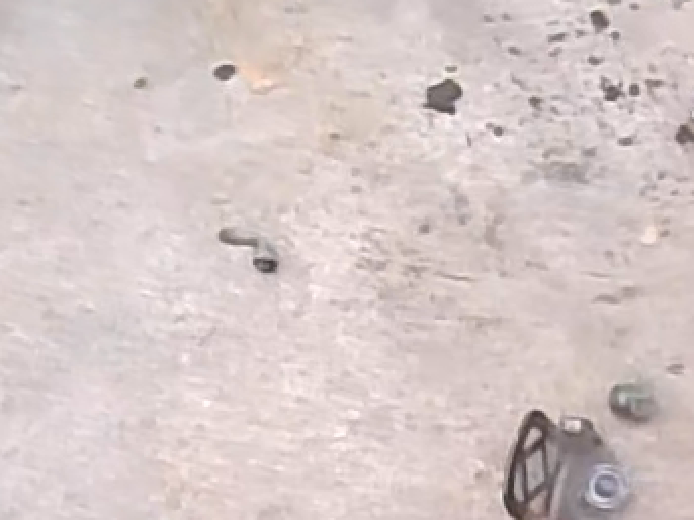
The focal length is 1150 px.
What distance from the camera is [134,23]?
74.7cm

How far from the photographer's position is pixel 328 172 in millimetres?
708

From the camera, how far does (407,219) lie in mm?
696

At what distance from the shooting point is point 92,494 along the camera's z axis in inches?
23.47

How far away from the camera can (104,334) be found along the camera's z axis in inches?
25.36

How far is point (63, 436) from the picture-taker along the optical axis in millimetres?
610

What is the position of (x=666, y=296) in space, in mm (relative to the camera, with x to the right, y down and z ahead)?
(183, 22, 686)

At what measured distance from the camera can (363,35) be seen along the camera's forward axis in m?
0.756

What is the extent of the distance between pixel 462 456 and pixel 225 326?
0.492ft

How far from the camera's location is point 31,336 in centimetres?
63.8

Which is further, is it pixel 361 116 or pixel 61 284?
pixel 361 116

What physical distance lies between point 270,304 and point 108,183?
0.127 metres

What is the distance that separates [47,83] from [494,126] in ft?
0.920

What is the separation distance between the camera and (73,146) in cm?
69.9

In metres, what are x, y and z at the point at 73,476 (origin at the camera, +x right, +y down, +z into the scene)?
(-0.145, 0.115, 0.600)

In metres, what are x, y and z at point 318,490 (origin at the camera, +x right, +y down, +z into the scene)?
(-0.015, 0.123, 0.610)

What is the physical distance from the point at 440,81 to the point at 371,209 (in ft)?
0.340

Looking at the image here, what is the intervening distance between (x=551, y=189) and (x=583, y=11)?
0.144 meters

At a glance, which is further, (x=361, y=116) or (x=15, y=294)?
(x=361, y=116)

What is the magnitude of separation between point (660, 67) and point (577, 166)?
0.307 feet

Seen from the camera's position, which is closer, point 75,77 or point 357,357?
point 357,357
